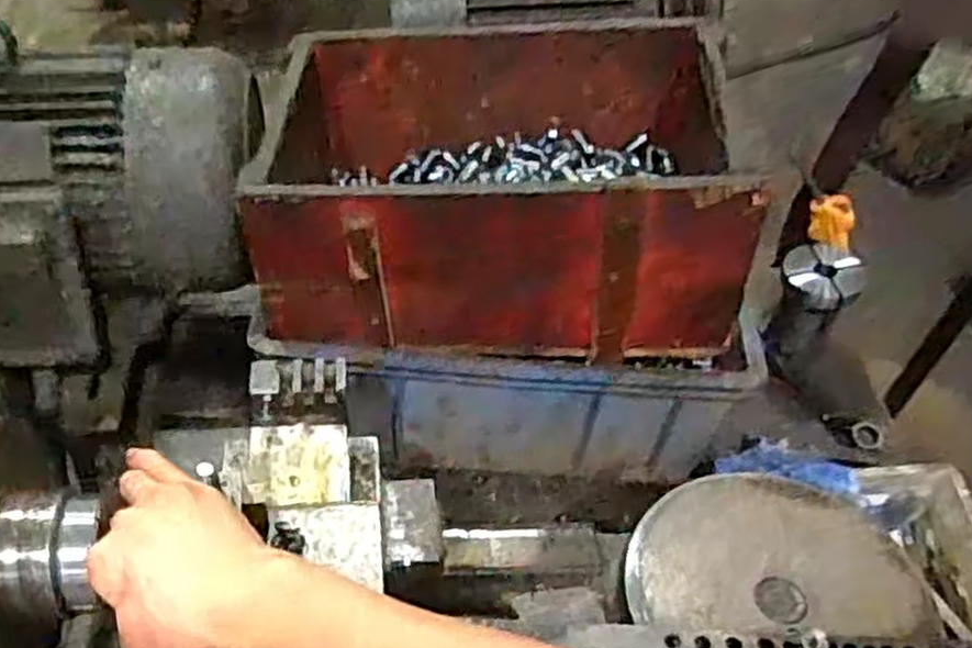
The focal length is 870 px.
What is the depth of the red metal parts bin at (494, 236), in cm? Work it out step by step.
Edges: (236, 195), (771, 195)
Actual size ≈ 43.5 cm
Apparent size = 771 - 236 = 535 px
Distance = focal length × actual size / apparent size = 870 × 43.5 / 535 = 70.7 cm
